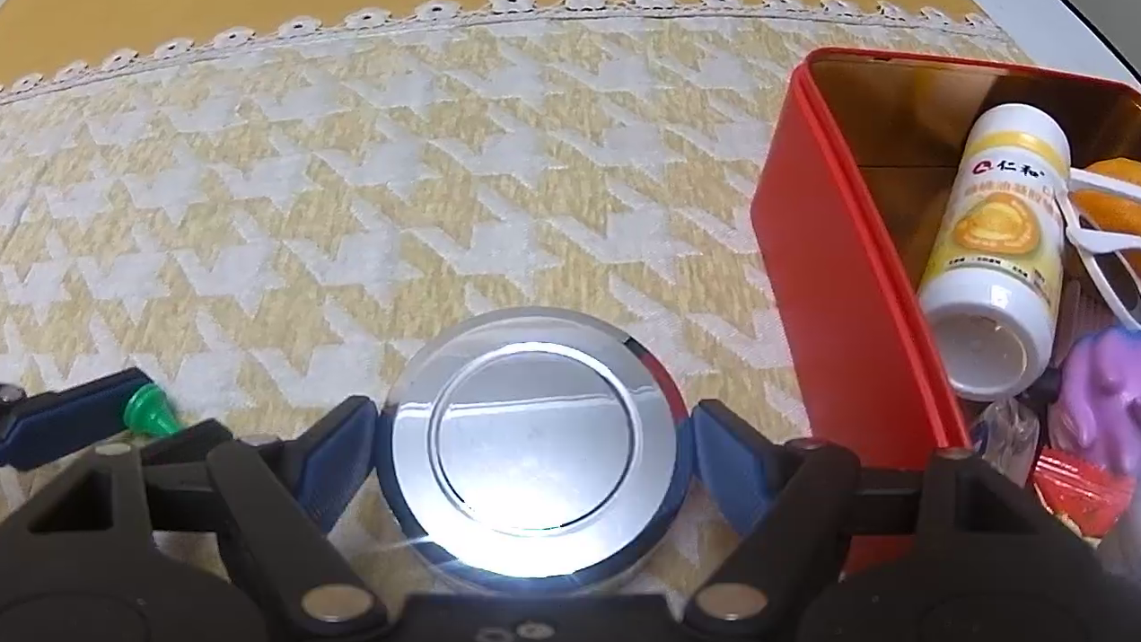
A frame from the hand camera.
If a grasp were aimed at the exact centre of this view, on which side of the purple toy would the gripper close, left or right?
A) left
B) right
A)

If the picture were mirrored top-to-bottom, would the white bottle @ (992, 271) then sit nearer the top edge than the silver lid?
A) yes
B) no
B)

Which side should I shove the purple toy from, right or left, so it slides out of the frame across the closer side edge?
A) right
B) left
B)

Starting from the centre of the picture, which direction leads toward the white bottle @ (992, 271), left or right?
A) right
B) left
A)

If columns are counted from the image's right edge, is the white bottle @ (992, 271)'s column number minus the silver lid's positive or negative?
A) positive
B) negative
B)

